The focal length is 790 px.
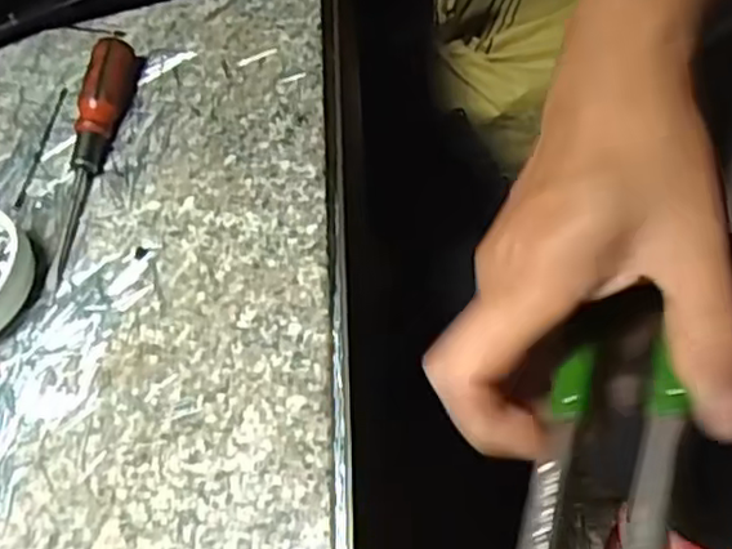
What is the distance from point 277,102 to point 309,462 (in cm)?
19.9

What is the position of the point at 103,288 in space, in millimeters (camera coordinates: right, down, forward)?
(-123, 5, 410)

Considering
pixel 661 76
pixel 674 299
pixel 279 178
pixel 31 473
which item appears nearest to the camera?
pixel 674 299

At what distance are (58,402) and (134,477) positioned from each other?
0.058 m

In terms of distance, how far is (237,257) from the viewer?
0.392 metres

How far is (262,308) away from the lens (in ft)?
1.226

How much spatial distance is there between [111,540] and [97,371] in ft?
0.256

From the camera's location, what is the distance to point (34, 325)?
411 millimetres

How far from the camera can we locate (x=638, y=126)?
224 millimetres

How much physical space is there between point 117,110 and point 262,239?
130 millimetres

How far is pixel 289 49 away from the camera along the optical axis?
0.454 meters

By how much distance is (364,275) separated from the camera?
2.440 feet

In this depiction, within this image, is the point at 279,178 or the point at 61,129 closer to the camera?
the point at 279,178

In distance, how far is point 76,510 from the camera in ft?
1.167

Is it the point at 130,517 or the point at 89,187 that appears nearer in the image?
the point at 130,517

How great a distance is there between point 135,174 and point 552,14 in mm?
411

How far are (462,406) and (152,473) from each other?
0.575 feet

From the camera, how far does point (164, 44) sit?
1.611 ft

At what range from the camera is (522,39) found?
67.8cm

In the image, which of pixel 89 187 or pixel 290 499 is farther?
pixel 89 187

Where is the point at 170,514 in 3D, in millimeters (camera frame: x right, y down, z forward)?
(-74, 93, 340)

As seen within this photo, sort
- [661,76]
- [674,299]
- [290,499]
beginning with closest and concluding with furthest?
[674,299] → [661,76] → [290,499]

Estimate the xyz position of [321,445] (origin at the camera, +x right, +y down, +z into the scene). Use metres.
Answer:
(-0.016, 0.068, 0.333)
